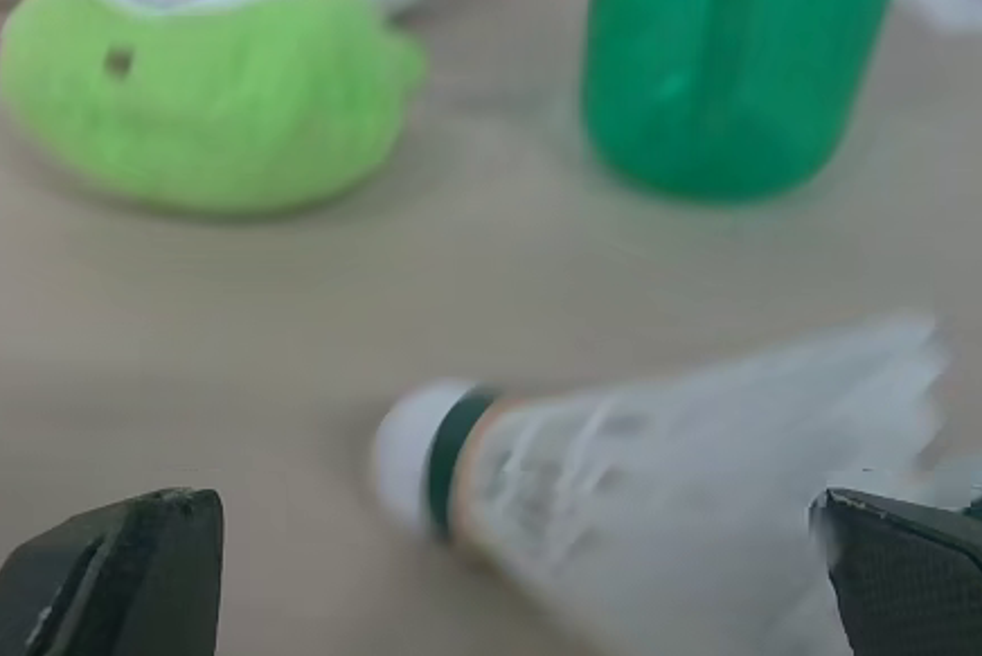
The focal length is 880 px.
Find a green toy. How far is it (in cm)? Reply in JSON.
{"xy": [221, 84], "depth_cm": 19.0}
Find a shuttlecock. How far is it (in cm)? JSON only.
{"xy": [643, 503], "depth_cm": 12.0}
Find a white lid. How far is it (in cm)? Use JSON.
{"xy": [408, 429], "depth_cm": 14.6}
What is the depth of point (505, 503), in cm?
13.0
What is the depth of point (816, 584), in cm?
11.0
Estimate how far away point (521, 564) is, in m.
0.126
